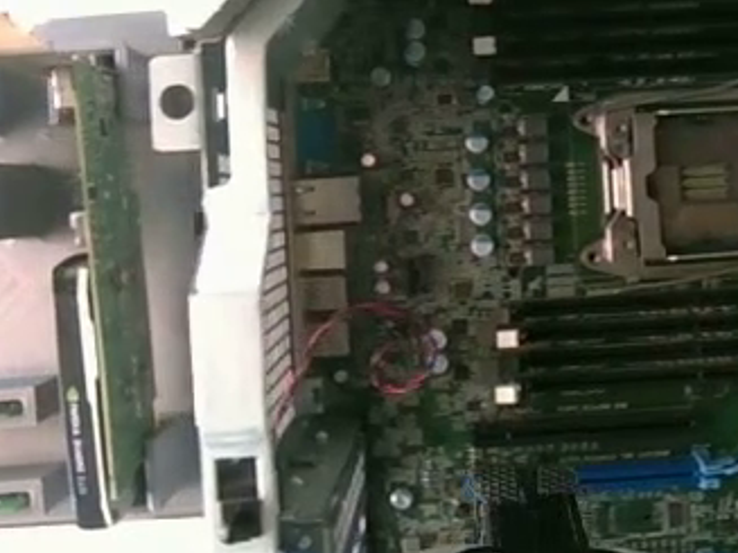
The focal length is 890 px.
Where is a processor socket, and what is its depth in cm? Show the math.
Pixel: (705, 168)
Opposite edges: (696, 92), (707, 272)
Apparent size = √((707 - 696)² + (272 - 92)²) = 180 px
Real size ≈ 7.3 cm
Distance from the camera = focal length · real size / apparent size = 890 · 7.3 / 180 = 36.1 cm
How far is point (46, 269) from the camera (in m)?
0.367
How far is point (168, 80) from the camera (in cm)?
22.5
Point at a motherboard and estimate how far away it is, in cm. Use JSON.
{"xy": [621, 208], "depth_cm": 35.7}
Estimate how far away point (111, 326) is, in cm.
30.6
